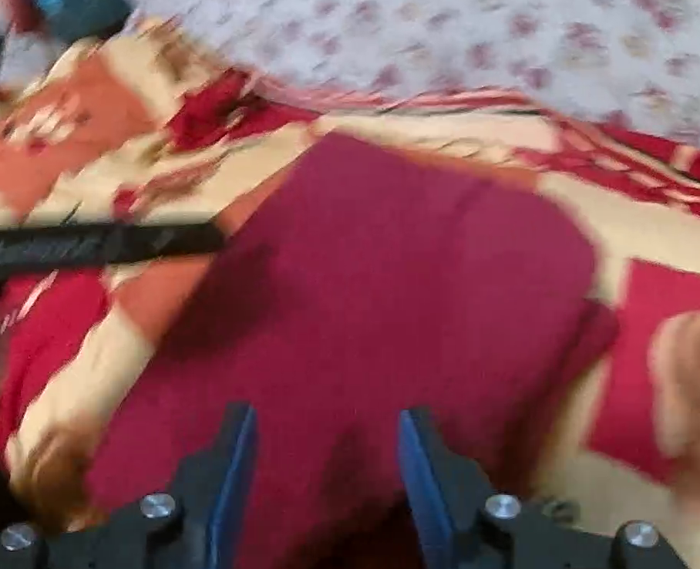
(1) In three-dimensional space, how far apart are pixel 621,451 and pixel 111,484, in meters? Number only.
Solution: 0.234
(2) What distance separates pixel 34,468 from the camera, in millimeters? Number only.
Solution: 243
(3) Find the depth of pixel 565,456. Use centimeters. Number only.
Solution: 19.3
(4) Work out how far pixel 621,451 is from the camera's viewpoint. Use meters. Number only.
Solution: 0.185
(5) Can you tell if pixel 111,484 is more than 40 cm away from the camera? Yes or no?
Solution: no
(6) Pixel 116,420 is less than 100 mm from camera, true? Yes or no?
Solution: no
